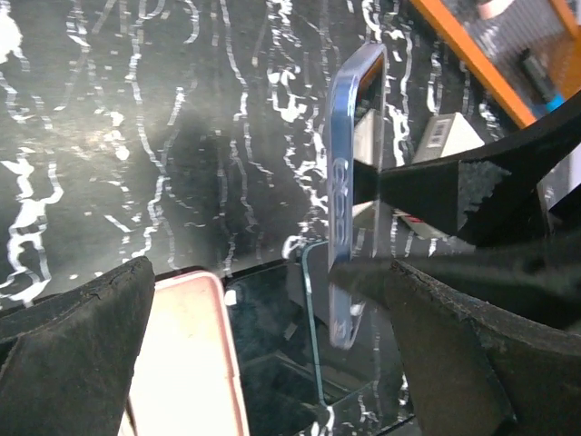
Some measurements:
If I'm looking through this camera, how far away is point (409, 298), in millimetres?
Roughly 124 mm from the viewpoint.

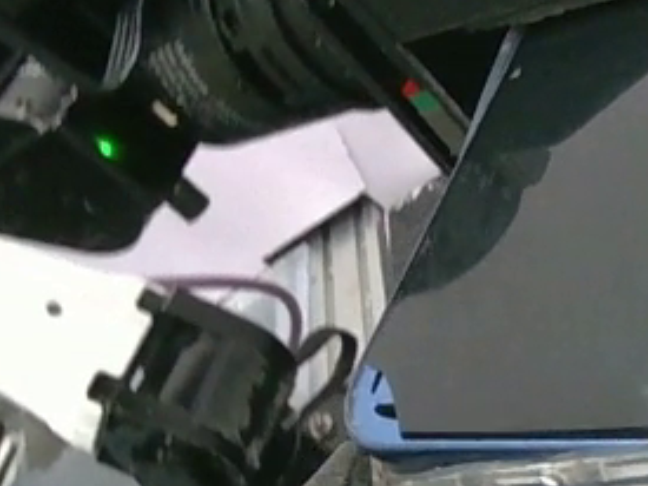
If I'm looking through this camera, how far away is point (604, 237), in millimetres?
Roughly 115 mm from the viewpoint.

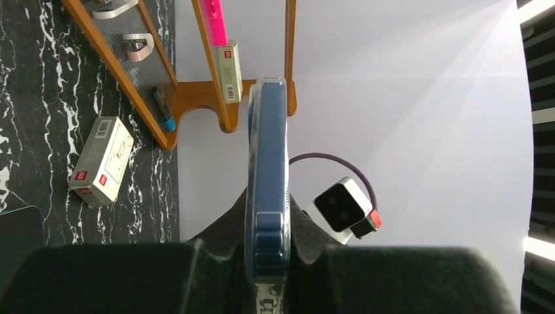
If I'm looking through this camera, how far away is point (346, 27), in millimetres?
Roughly 777 mm from the viewpoint.

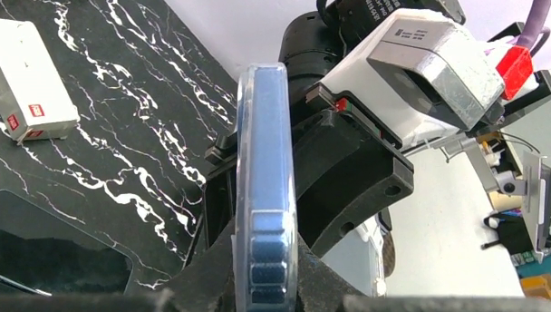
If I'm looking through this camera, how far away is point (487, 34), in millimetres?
Roughly 699 mm from the viewpoint.

